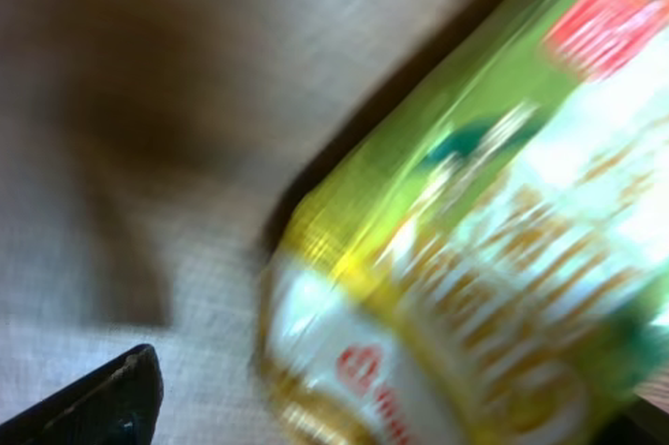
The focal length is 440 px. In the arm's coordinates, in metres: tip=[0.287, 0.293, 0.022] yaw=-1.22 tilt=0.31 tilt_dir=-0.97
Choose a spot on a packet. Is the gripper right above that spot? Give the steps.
Packet: at (522, 246)
Spot straight below the gripper: (343, 370)
Gap right in the picture ≈ 0.026 m
Gap up in the picture ≈ 0.034 m
Picture right, in the arm's axes = (cos(yaw), sin(yaw)) = (cos(-1.22), sin(-1.22)) = (0.344, -0.939)
Picture up, in the arm's axes = (-sin(yaw), cos(yaw)) = (0.939, 0.344)
Move = gap right · picture right + gap up · picture up = 0.026 · (0.344, -0.939) + 0.034 · (0.939, 0.344) = (0.041, -0.013) m
New position = tip + move = (0.287, 0.293) + (0.041, -0.013) = (0.328, 0.280) m
Length of the move = √(0.041² + (-0.013)²) = 0.043 m
Lined up (within 0.02 m)? 0.043 ≥ 0.02, so no
